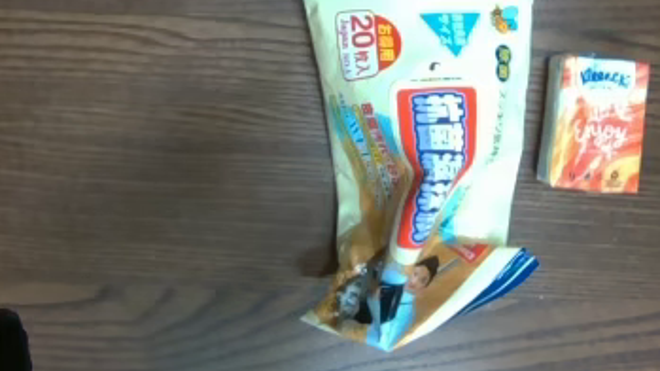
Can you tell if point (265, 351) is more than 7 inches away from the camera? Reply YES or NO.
YES
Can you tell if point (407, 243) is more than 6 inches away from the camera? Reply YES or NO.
YES
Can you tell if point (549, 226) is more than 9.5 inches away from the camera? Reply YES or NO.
YES
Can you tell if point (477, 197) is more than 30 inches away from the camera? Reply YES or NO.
NO
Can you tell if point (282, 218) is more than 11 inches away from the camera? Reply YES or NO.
YES
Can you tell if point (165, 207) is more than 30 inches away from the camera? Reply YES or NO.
NO
